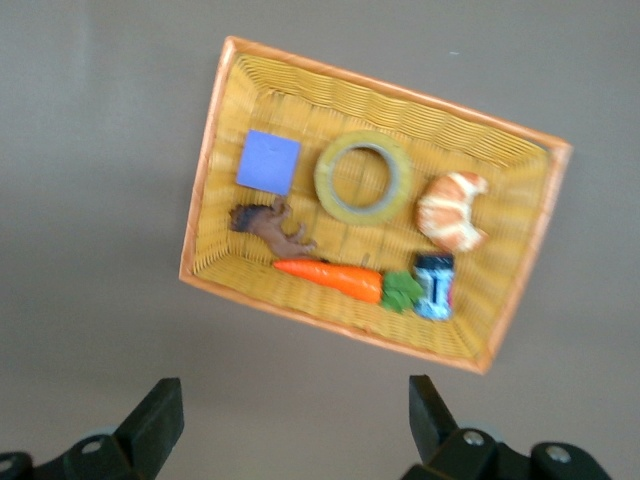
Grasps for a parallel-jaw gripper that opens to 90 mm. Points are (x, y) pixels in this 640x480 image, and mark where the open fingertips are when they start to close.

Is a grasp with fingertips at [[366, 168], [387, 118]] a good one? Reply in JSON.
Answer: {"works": false, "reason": "blocked"}

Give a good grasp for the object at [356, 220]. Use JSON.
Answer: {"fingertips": [[360, 232], [361, 197]]}

